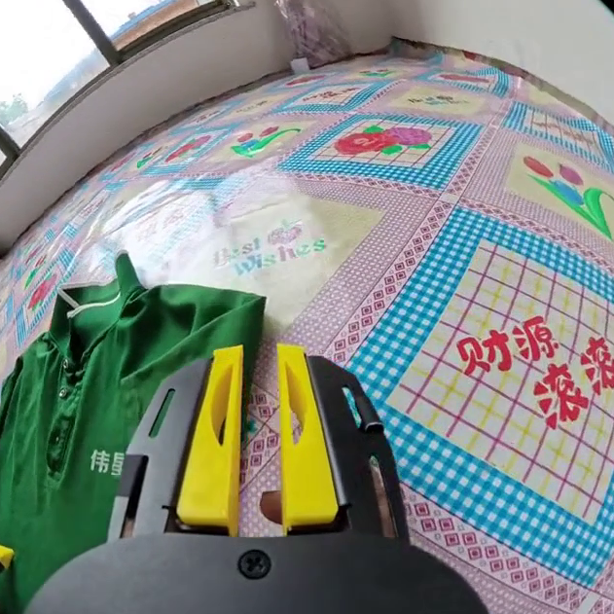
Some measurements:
### Answer this for the image: point <257, 457> closer to the camera than point <359, 138>?
Yes

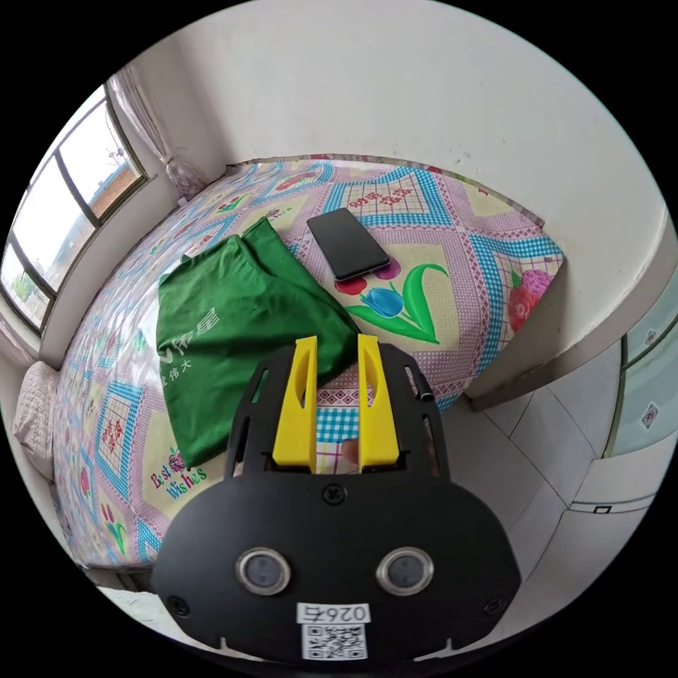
### Answer this for the image: point <291, 227> closer to the camera than point <188, 239>?
Yes

